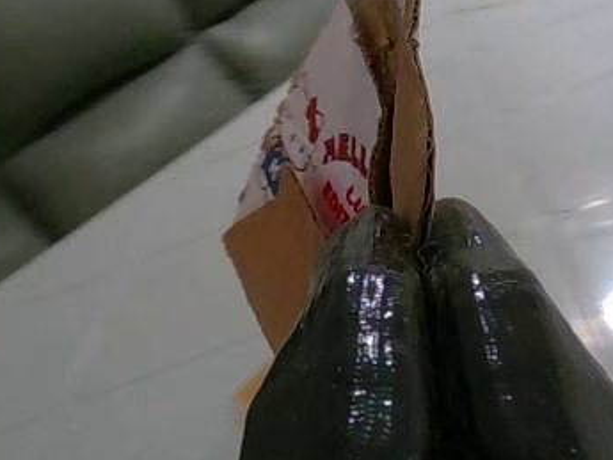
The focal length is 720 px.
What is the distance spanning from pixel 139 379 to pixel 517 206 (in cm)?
18.1

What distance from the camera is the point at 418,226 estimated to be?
3.55 inches

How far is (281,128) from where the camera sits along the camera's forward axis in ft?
0.545

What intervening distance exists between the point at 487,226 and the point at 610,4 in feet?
1.571

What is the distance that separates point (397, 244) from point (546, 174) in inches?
10.81

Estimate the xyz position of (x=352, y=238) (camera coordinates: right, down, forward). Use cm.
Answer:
(0.5, 0.1, 8.4)

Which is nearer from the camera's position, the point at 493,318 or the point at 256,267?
the point at 493,318

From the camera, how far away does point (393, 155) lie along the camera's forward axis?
0.108 metres

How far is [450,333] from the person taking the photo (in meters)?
0.069

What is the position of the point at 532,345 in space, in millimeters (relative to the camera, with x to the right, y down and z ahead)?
(21, 10, 66)

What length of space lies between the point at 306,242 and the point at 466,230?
0.075 m

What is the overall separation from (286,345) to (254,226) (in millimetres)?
101

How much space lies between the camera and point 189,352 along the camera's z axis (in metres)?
0.314

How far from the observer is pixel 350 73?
134 mm

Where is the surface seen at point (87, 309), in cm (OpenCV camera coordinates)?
(-11.4, 4.1, 38.6)

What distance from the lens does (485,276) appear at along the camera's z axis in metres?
0.072

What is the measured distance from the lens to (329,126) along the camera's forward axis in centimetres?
14.2

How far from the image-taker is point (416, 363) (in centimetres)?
6.6

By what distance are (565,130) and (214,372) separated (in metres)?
0.213
